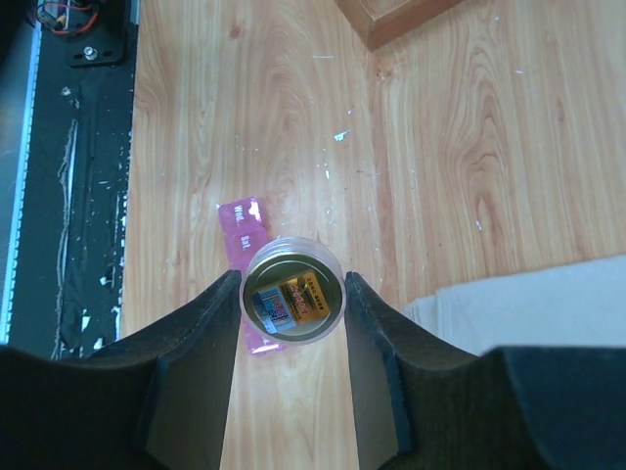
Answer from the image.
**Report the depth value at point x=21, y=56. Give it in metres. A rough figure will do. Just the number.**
0.44

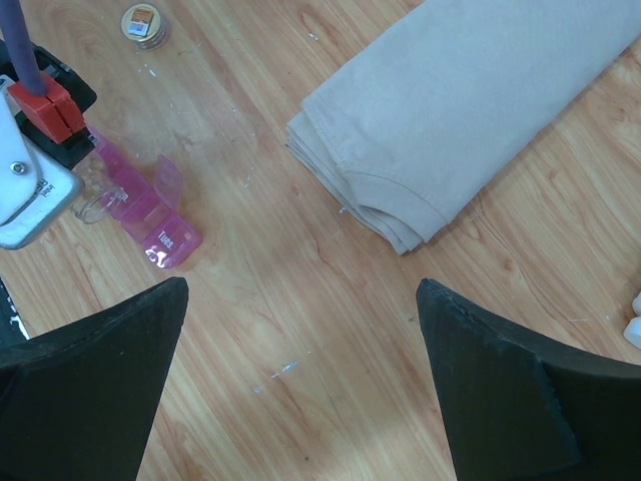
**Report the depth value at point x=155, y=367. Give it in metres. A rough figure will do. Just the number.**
0.12

